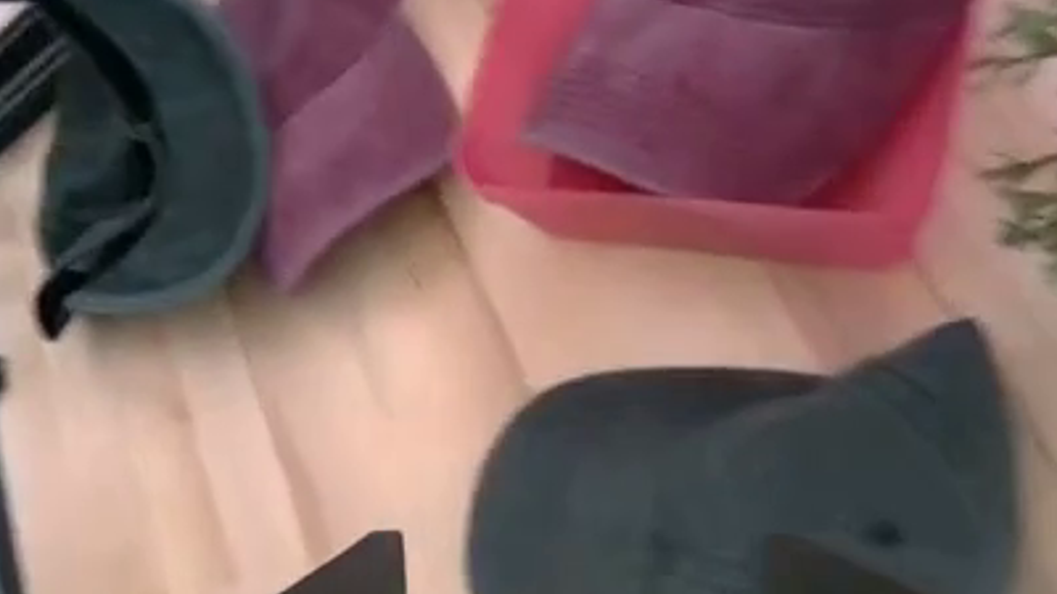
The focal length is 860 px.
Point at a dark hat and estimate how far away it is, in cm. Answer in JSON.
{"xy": [659, 465], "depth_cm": 31.8}
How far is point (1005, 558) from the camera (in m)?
0.25
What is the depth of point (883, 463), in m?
0.27
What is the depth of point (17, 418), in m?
0.54
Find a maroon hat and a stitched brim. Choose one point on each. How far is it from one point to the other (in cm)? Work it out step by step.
Maroon hat: pixel (360, 109), depth ≈ 42.1 cm
Stitched brim: pixel (717, 104), depth ≈ 31.1 cm
Offset across the image ≈ 15.3 cm
Depth offset = 42.1 − 31.1 = 11.0 cm
Total distance = √(offset across the image² + depth offset²) = √(15.3² + 11.0²) = 18.8 cm
